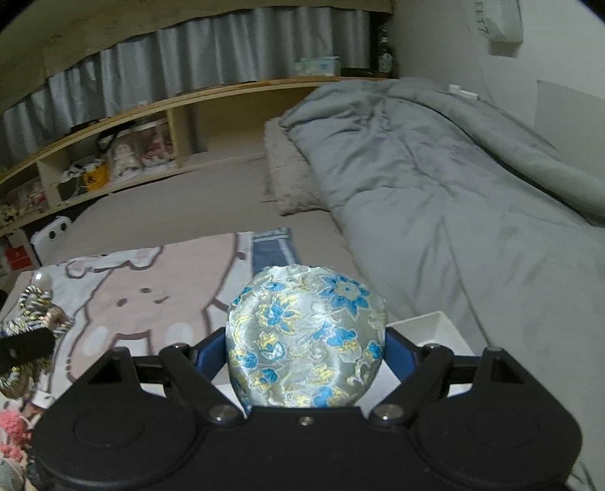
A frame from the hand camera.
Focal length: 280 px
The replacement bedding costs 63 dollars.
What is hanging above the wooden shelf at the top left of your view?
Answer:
It is a pleated curtain.
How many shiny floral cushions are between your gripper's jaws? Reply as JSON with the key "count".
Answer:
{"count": 1}
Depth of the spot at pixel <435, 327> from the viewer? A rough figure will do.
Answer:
13 in.
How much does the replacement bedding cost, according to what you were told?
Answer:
63 dollars
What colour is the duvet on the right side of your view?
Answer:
Grey
